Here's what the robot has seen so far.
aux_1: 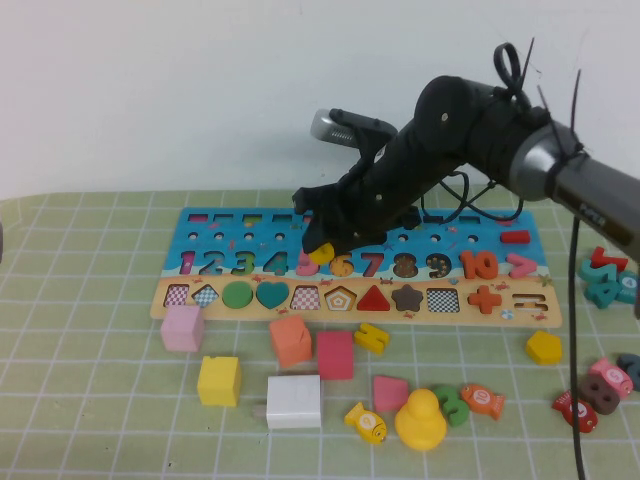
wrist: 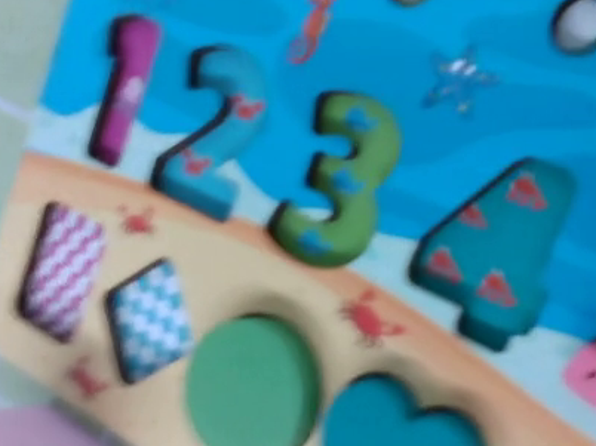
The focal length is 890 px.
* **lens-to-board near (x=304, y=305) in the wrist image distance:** 20.1 cm
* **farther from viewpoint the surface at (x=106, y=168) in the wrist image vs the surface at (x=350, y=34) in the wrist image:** the surface at (x=106, y=168) in the wrist image
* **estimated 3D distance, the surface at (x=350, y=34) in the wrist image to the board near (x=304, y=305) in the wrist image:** 6.1 cm
